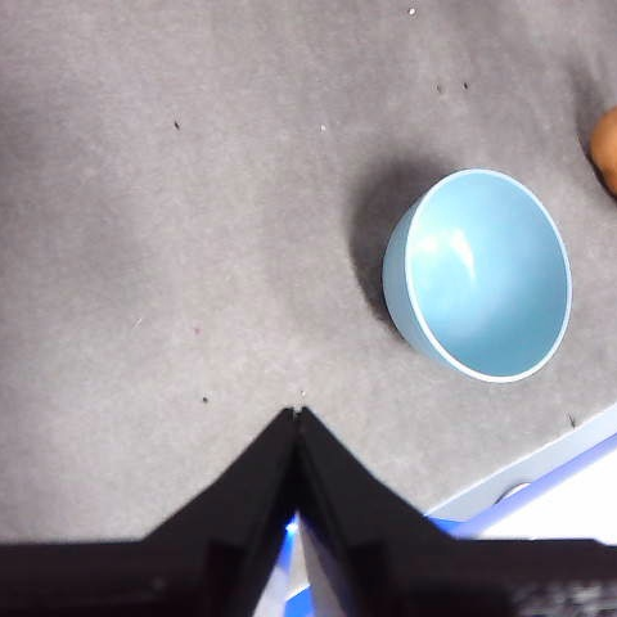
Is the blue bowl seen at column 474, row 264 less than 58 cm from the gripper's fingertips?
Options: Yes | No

Yes

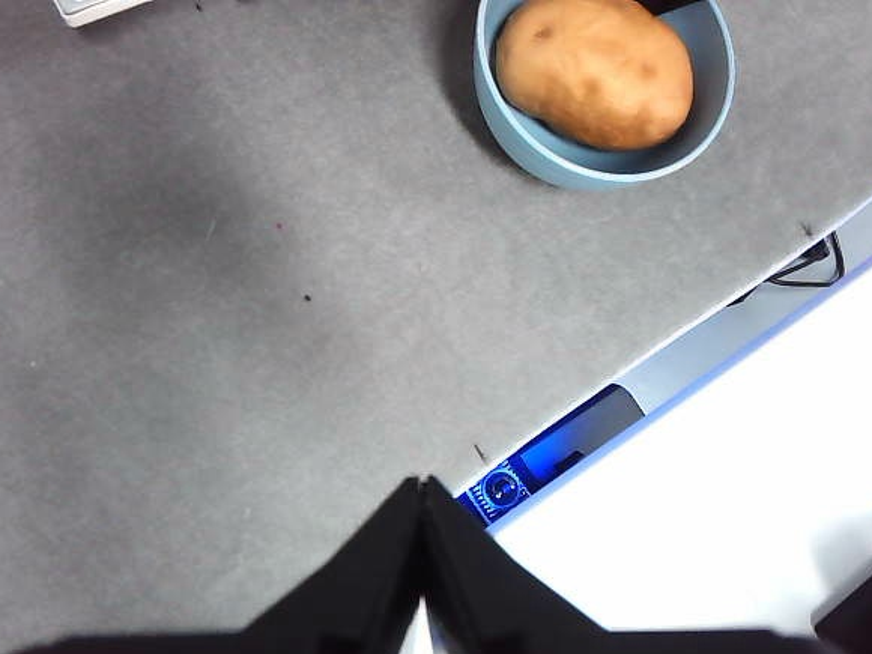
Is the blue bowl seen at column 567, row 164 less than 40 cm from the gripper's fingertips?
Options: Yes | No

Yes

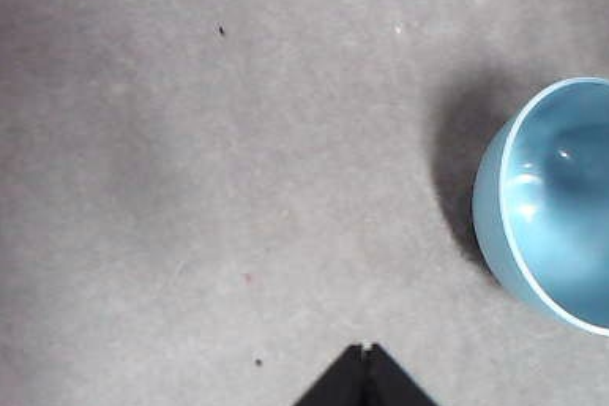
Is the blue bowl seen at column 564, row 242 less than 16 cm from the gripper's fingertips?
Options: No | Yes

No

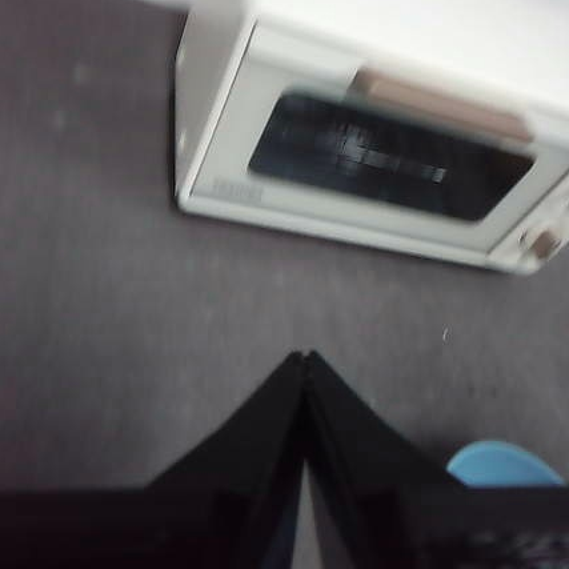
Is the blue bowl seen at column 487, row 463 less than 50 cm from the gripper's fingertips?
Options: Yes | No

Yes

